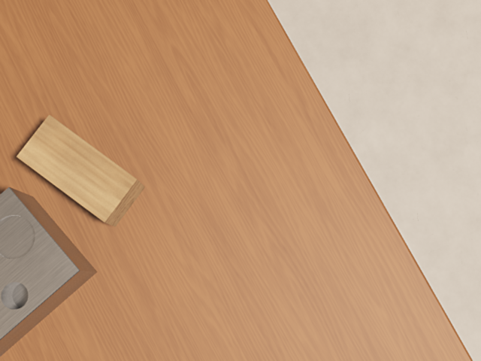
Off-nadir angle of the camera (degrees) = 7 degrees
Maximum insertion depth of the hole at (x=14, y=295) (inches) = 1 inch
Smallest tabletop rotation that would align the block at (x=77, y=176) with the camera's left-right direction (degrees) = 36 degrees
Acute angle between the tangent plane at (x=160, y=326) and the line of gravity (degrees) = 90 degrees
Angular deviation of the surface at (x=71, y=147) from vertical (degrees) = 90 degrees
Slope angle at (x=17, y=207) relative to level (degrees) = 0 degrees
